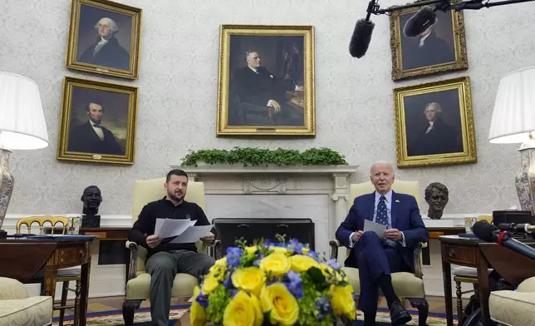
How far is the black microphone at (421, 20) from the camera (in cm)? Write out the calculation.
Opposite edges: (404, 35), (434, 10)
Actual size across the line of sight ≈ 33.5 cm
Size in pixels = sqrt((434 - 404)^2 + (35 - 10)^2) = 39 px
Focal length ≈ 380 px
Depth = focal length * actual size / size in pixels = 380 * 33.5 / 39 = 326.4 cm
